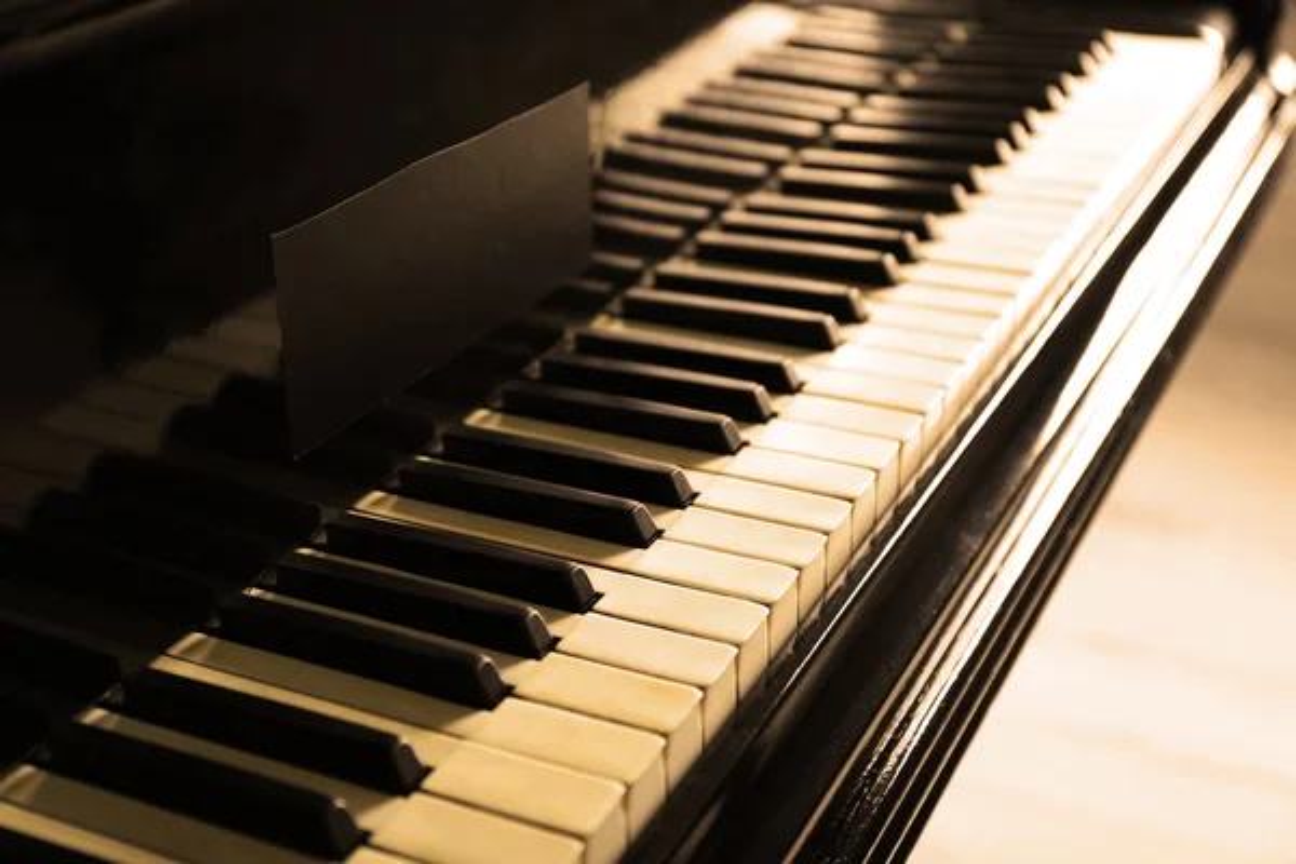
Query: In the actual world, the white piano key at pixel (621, 558) is how far from the black piano key at pixel (273, 731)? A rough figure will do.
Result: About 135 mm
Query: What's the span of the black piano key at pixel (273, 731) along its longest direction? A rough figure will do.
Result: About 86 mm
Query: How big is the white piano key at pixel (621, 558) along its longest side? A rough figure will do.
Result: About 135 mm
Query: Guess how far the black piano key at pixel (273, 731) is from the lens. A rough figure will do.
Result: About 658 mm
